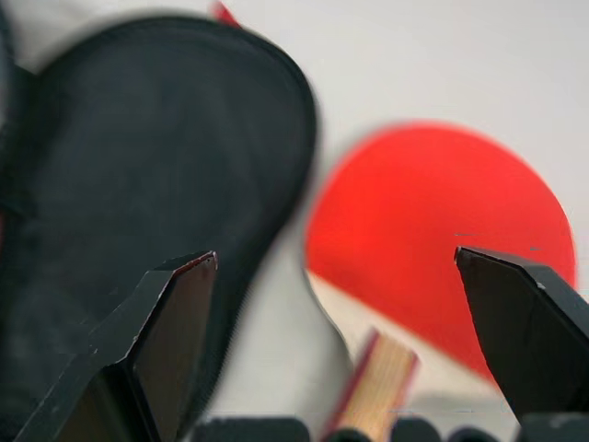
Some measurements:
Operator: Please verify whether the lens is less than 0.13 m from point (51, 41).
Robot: no
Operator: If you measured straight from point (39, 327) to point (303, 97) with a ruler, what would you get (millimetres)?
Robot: They're about 202 mm apart.
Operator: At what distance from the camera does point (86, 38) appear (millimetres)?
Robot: It's about 247 mm away.
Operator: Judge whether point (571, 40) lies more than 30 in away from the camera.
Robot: no
